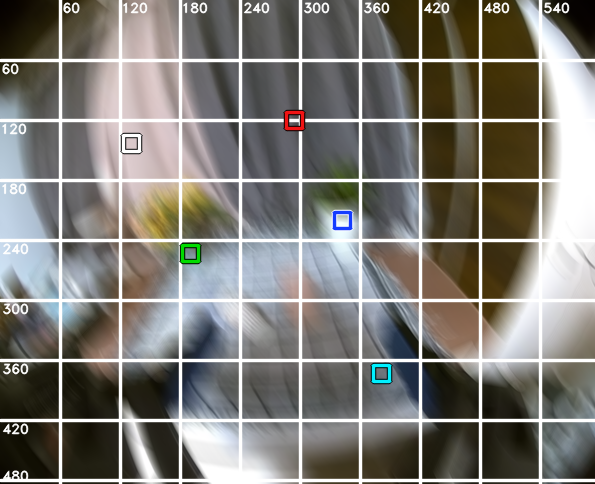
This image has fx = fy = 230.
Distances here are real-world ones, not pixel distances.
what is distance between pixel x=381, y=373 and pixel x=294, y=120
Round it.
0.71 metres
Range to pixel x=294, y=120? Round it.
0.63 metres
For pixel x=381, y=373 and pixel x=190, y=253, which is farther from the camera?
Pixel x=190, y=253
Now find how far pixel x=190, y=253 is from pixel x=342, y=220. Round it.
0.53 metres
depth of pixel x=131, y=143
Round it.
0.61 metres
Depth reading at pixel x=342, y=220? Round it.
0.65 metres
